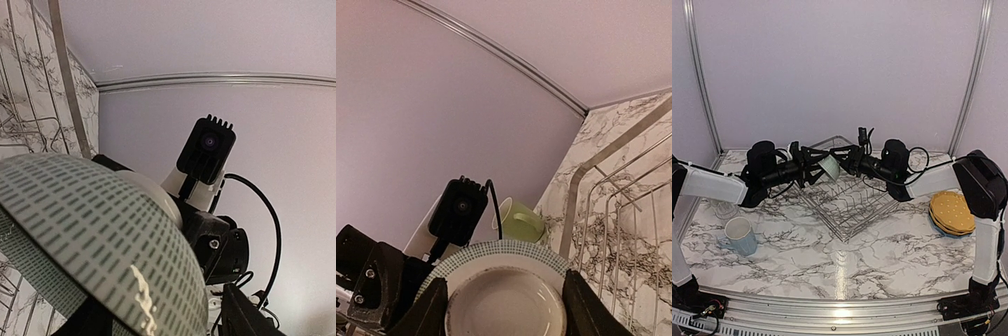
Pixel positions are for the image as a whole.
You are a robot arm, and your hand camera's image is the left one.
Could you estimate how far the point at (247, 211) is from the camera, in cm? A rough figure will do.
The point at (247, 211) sits about 71 cm away.

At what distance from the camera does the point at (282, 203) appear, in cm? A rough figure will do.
71 cm from the camera.

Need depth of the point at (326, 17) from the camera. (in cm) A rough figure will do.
Maybe 39 cm.

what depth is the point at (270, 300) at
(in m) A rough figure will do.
Around 0.69 m.

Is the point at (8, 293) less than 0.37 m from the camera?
yep

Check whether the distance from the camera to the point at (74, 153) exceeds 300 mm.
yep

